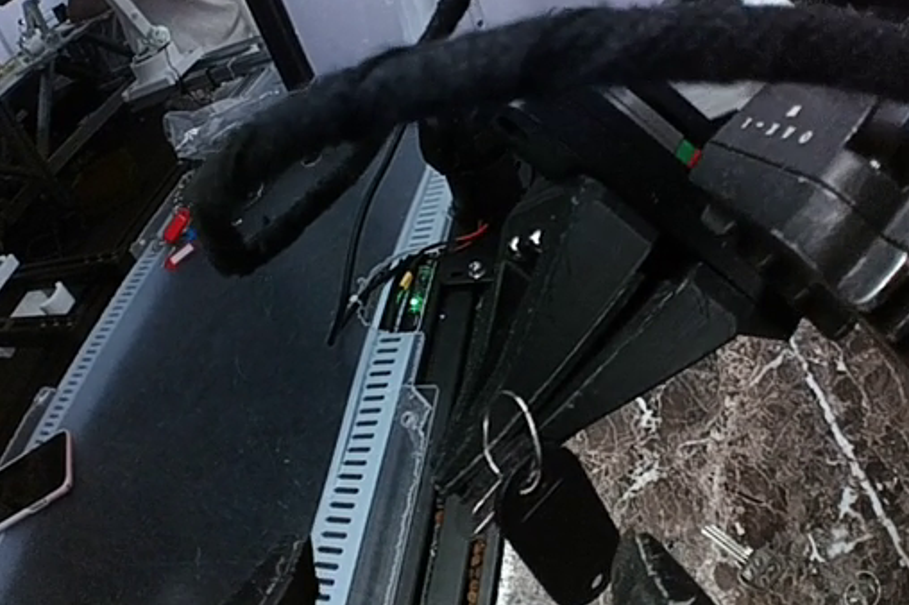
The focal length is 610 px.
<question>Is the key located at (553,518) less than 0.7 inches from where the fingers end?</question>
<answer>no</answer>
